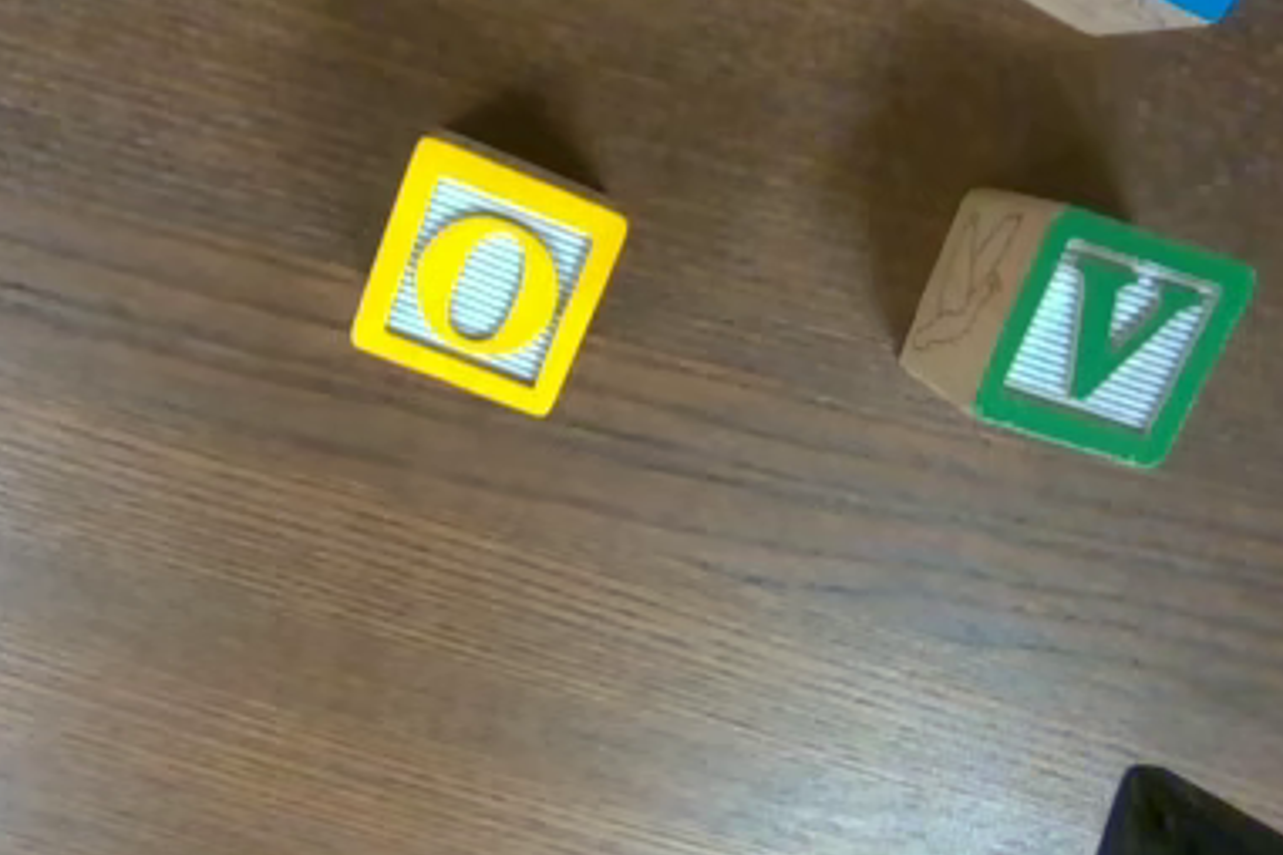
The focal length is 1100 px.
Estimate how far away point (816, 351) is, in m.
0.18
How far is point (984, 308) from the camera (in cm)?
15.6
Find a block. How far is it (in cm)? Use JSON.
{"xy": [1079, 314], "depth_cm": 14.8}
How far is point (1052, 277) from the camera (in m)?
0.15
